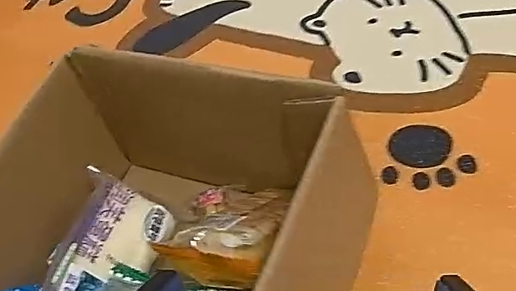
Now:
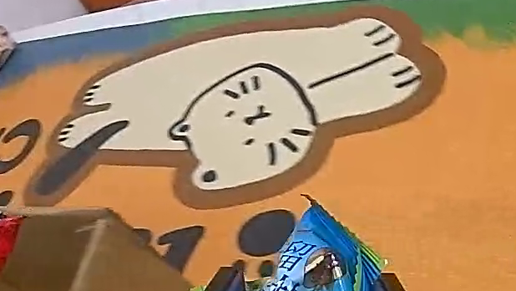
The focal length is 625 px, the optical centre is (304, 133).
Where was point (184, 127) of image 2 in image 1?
[319, 22]
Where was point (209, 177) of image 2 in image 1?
[352, 78]
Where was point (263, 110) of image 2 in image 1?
[410, 27]
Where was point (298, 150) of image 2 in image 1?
[450, 73]
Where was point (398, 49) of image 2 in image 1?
out of view
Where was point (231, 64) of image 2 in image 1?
out of view
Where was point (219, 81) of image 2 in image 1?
out of view
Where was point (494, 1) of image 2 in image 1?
out of view
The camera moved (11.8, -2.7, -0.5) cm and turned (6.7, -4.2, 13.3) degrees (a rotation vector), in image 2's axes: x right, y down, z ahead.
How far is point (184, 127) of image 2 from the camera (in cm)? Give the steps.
Match in image 1: (319, 22)
Lens distortion: small
Without the rotation = (319, 22) rotated by (-6.7, 4.2, -13.3) degrees = (347, 90)
Parallax in x = 347 - 184 = 163 px
Pixels from centre = 347 - 304 = 43 px
Depth = (focal length · move right - pixels from centre · move ahead) / parallax = (625 · 11.8 - 43 · (-0.5)) / 163 = (7375 - (-21.5)) / 163 = 7396.5 / 163 = 45.4 cm
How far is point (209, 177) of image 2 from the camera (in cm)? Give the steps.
Match in image 1: (352, 78)
Lens distortion: small
Without the rotation = (352, 78) rotated by (-6.7, 4.2, -13.3) degrees = (392, 136)
Parallax in x = 392 - 209 = 183 px
Pixels from centre = 392 - 304 = 88 px
Depth = (focal length · move right - pixels from centre · move ahead) / parallax = (625 · 11.8 - 88 · (-0.5)) / 183 = (7375 - (-44)) / 183 = 7419 / 183 = 40.5 cm
